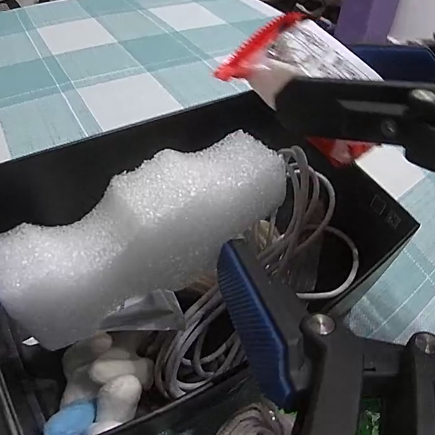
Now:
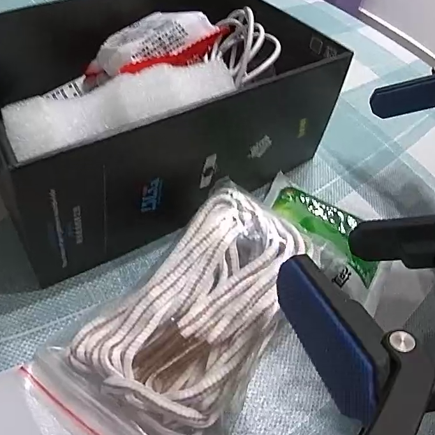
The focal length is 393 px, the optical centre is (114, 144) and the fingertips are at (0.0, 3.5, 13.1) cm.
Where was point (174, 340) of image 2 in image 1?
out of view
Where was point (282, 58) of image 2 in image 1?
[334, 214]
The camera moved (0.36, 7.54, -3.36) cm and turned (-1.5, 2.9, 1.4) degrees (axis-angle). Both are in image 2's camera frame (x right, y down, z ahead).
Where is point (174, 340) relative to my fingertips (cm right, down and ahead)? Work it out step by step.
Same point in image 1: out of view, so can't triangulate
Depth by eye ≈ 12.2 cm
Right of the camera ≈ 2.1 cm
Down from the camera ≈ 6.7 cm
From the fingertips = (right, down, depth) - fingertips = (2.1, 6.7, 12.2) - (0.0, 3.5, 13.1) = (2.1, 3.2, -0.9) cm
If I closed now, would that point be between the fingertips? no
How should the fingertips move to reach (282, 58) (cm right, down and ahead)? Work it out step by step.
Same point in image 1: (334, 214)
Lens distortion: too large to triangulate
Depth by eye ≈ 21.4 cm
Right of the camera ≈ 9.9 cm
Down from the camera ≈ -5.1 cm
From the fingertips = (right, down, depth) - fingertips = (9.9, -5.1, 21.4) - (0.0, 3.5, 13.1) = (9.9, -8.6, 8.3) cm
If I closed now, would that point be between the fingertips? no
